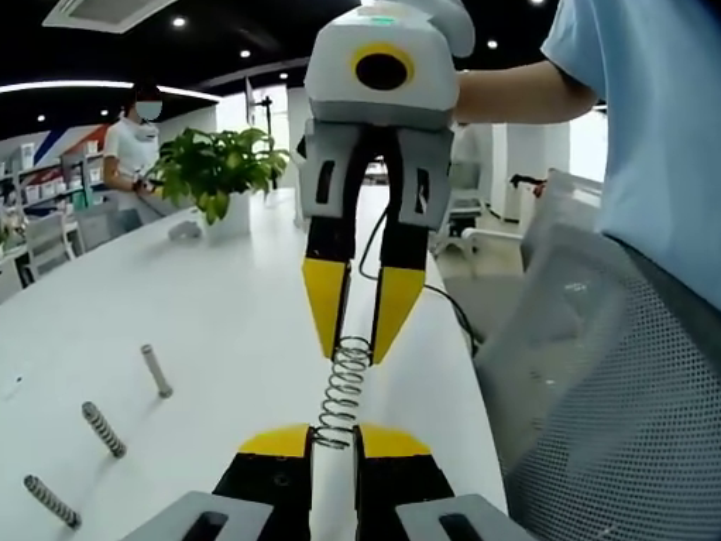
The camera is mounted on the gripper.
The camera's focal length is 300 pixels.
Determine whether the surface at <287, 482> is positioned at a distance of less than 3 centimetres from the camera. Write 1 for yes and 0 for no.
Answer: 0
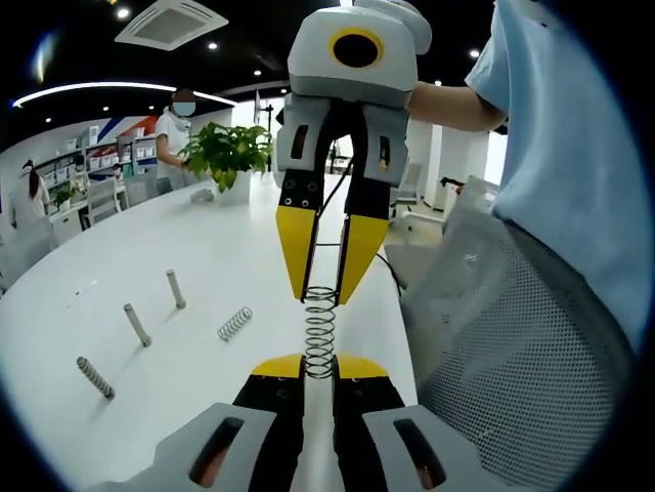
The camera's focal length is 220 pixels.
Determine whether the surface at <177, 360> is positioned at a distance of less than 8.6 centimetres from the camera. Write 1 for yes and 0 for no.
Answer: 0
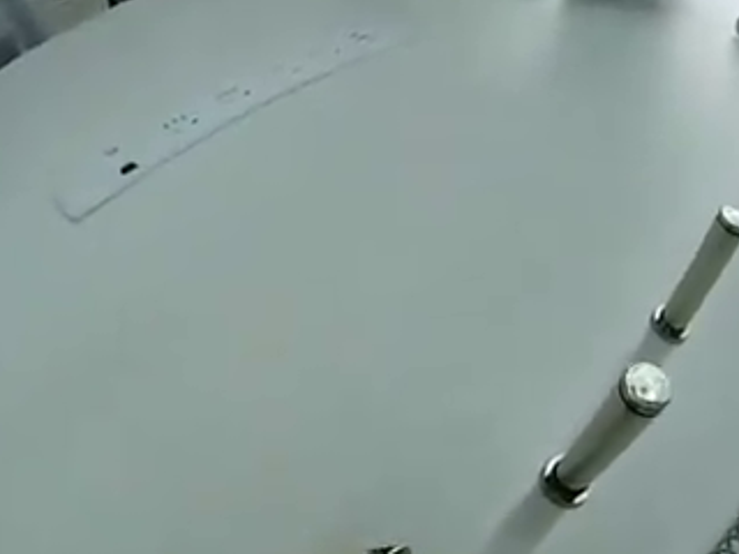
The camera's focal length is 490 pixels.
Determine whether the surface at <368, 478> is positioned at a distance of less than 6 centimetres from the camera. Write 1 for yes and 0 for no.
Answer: 0
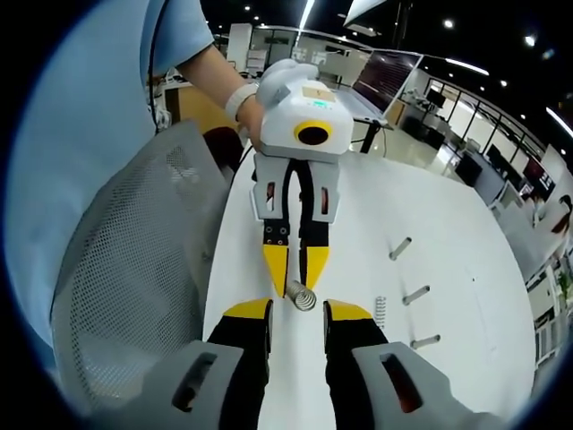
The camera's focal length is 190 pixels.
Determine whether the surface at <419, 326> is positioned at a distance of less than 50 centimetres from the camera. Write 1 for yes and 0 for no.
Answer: 1
